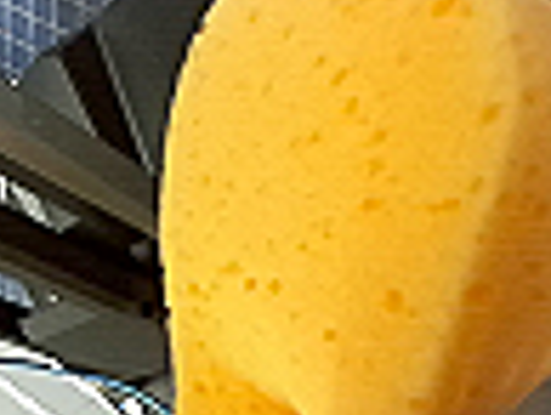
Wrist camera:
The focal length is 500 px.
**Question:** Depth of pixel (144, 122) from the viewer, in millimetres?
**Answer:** 457mm.

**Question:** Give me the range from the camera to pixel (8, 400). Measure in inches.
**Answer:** 41.0in.

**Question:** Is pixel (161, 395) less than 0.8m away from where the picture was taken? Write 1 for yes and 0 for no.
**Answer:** 1

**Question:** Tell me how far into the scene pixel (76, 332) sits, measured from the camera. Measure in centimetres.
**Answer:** 26.6cm.

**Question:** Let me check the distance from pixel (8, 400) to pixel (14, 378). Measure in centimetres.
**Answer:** 4.7cm.

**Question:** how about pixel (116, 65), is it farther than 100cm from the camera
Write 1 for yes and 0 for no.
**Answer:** 0

